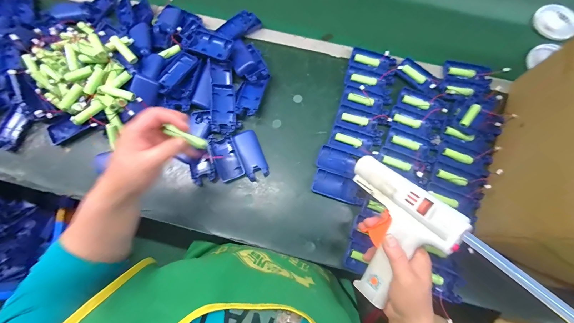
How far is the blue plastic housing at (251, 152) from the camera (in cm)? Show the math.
Opposite edges: (237, 134), (255, 181)
Actual size: about 9.5 cm
Apparent size = sqrt((255 - 237)^2 + (181 - 134)^2) = 50 px
Focal length: about 240 px
Depth = focal length * actual size / apparent size = 240 * 9.5 / 50 = 45.6 cm
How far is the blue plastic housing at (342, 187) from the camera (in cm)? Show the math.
Opposite edges: (313, 179), (366, 197)
Actual size: about 10.2 cm
Apparent size = sqrt((366 - 313)^2 + (197 - 179)^2) = 56 px
Depth = focal length * actual size / apparent size = 240 * 10.2 / 56 = 43.7 cm
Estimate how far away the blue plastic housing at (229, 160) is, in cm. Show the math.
Opposite edges: (218, 140), (234, 180)
Actual size: about 8.0 cm
Apparent size = sqrt((234 - 218)^2 + (180 - 140)^2) = 43 px
Depth = focal length * actual size / apparent size = 240 * 8.0 / 43 = 44.7 cm
